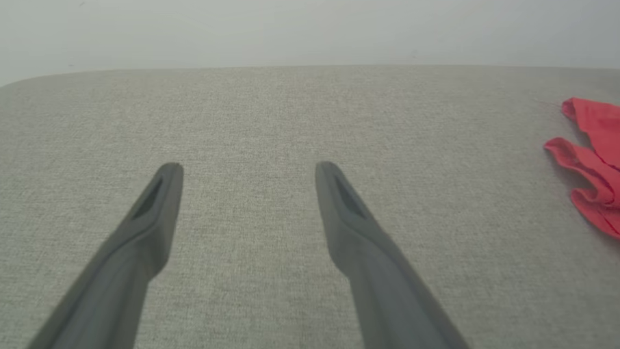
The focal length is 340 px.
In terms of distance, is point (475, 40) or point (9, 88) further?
point (475, 40)

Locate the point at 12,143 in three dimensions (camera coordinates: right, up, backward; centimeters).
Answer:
(-26.6, 2.7, -26.0)

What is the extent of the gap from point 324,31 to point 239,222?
463mm

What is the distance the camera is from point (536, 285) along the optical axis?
191 millimetres

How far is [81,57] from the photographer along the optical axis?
556 millimetres

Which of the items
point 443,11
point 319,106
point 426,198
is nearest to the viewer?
point 426,198

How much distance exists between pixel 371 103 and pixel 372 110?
15 mm

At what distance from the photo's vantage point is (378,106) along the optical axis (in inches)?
12.70

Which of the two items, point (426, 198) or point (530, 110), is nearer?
point (426, 198)

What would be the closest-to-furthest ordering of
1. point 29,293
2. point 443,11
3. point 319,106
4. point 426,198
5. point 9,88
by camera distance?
point 29,293, point 426,198, point 319,106, point 9,88, point 443,11

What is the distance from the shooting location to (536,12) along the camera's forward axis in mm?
586

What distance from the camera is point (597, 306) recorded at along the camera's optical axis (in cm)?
18.6

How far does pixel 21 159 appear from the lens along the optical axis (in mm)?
242

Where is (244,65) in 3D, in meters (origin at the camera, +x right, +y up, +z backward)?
(-0.120, 0.202, -0.595)

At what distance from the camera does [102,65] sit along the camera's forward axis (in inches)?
22.43

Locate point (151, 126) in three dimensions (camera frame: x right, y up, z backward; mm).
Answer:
(-141, 42, -280)

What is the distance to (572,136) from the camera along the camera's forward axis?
11.61 inches

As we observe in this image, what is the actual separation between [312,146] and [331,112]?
0.06m

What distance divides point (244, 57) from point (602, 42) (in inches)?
25.25

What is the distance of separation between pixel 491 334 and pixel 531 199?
104mm

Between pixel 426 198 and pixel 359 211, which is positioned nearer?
pixel 359 211

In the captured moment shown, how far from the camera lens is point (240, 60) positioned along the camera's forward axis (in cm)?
58.9

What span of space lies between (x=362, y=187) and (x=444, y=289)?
0.252 ft
